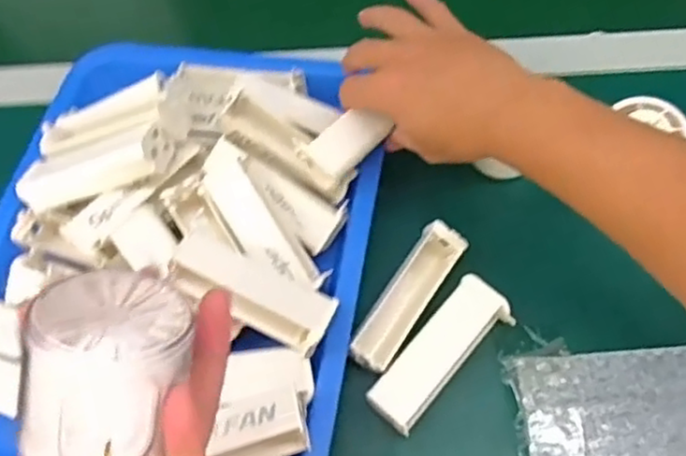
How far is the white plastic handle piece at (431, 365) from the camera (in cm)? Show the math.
Endpoints: (496, 290), (380, 414)
Physical size: about 10.9 cm
Apparent size = sqrt((496 - 380)^2 + (414 - 290)^2) = 170 px
Focal length: about 670 px
Distance from the camera = focal length * physical size / apparent size = 670 * 10.9 / 170 = 43.0 cm
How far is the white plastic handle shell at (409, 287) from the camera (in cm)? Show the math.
Endpoints: (452, 228), (361, 366)
Physical size: about 10.7 cm
Apparent size = sqrt((452 - 361)^2 + (366 - 228)^2) = 165 px
Distance from the camera = focal length * physical size / apparent size = 670 * 10.7 / 165 = 43.4 cm
